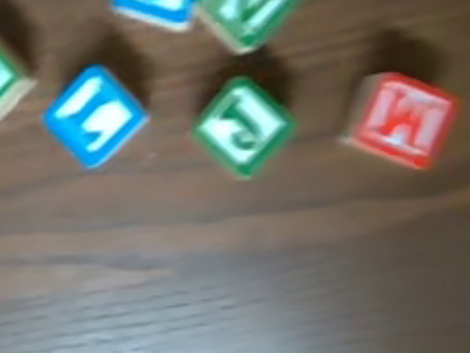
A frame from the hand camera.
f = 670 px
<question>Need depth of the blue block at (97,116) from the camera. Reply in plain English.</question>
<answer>27.0 cm.</answer>
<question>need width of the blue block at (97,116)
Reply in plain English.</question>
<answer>Just about 3.3 cm.</answer>
